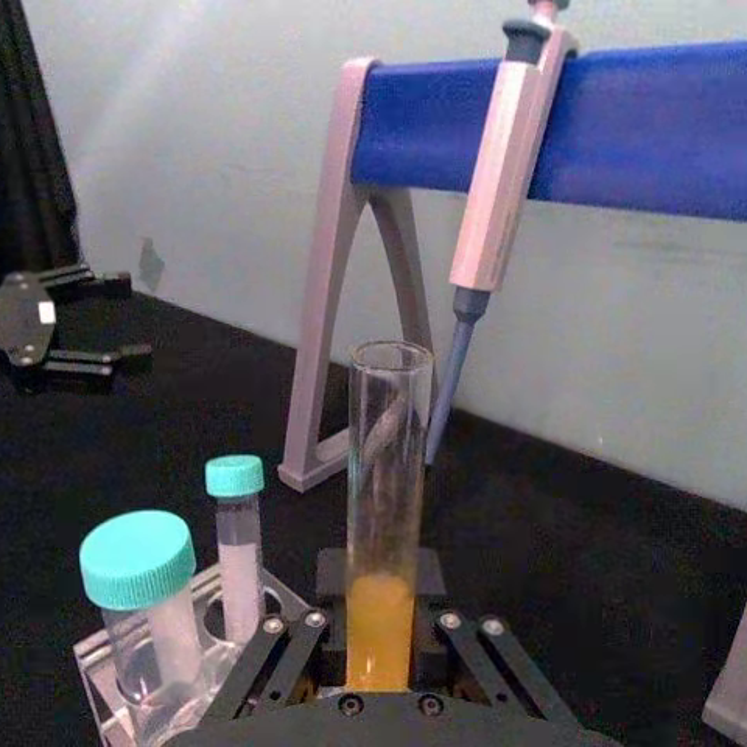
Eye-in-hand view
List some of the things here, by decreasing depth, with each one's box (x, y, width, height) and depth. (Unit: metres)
1. plastic tube with teal cap: [426, 0, 150, 465], 0.261 m
2. plastic tube with teal cap: [79, 510, 131, 237], 0.182 m

